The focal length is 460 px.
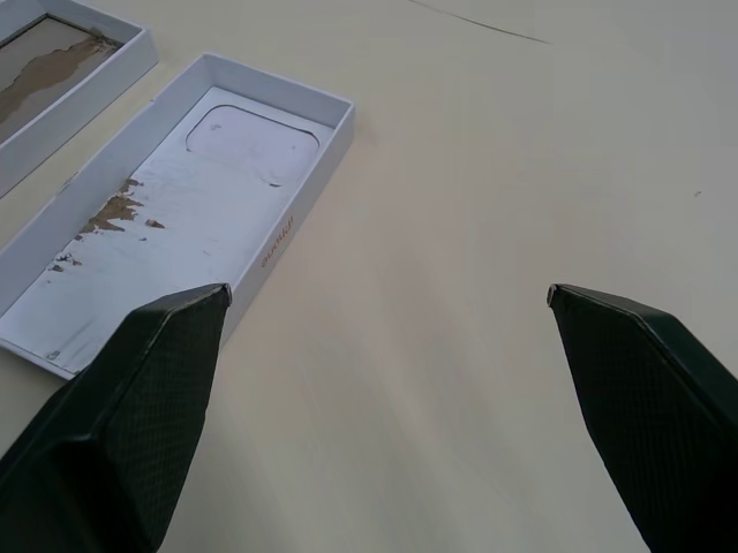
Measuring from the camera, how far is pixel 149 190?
253 mm

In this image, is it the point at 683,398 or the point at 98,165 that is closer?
the point at 683,398

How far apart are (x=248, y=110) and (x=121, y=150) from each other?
0.271 feet

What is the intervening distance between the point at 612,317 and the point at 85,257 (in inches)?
9.32

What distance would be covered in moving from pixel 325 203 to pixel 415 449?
0.138m

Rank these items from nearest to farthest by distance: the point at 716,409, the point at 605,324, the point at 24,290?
the point at 716,409 < the point at 605,324 < the point at 24,290

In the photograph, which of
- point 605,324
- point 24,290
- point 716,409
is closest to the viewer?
point 716,409

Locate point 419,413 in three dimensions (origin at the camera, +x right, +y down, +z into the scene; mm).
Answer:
(24, 60, 197)

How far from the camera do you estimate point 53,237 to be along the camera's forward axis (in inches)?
8.62

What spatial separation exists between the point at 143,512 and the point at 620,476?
7.4cm

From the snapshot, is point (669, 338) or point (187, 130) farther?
point (187, 130)

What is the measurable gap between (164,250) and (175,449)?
0.183m

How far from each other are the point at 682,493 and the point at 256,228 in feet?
0.711

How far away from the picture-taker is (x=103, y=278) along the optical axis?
223mm

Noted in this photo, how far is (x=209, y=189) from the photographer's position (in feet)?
0.841

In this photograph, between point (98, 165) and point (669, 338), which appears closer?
point (669, 338)

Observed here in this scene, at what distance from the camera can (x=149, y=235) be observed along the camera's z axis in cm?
23.8

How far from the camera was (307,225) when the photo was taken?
24.8 cm

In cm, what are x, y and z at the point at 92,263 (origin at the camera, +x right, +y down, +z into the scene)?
(-13.5, -0.6, 22.6)

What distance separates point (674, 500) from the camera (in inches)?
2.47

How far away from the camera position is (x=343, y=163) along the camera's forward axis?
271 millimetres

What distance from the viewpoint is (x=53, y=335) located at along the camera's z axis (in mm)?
207

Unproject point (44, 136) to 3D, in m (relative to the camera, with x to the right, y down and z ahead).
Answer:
(-0.177, -0.077, 0.251)
